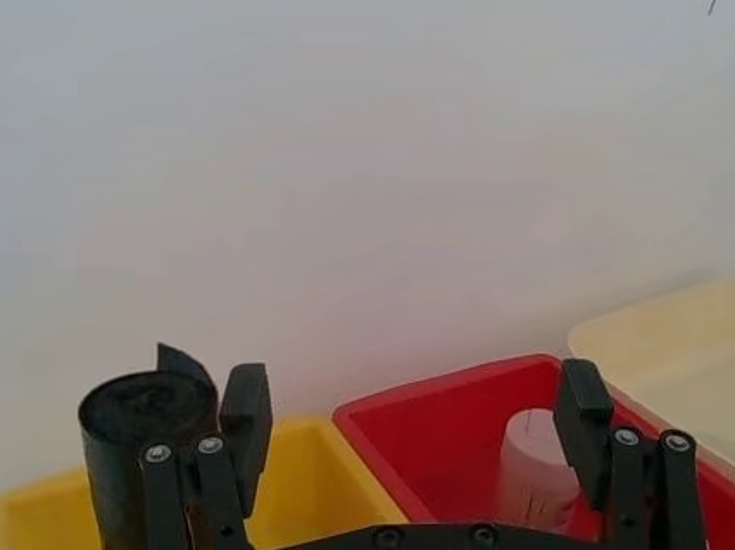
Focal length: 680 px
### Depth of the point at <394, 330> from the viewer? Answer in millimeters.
Around 526 mm

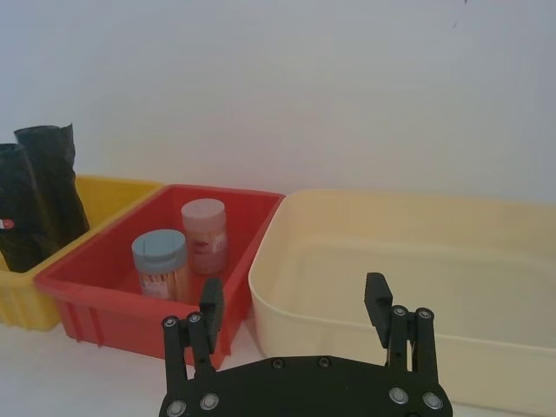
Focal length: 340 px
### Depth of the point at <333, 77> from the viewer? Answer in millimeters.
Around 430 mm

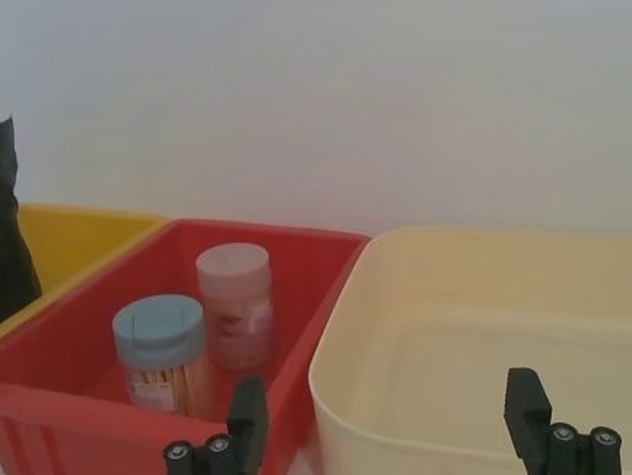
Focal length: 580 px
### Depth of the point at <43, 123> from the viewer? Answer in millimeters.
Around 557 mm

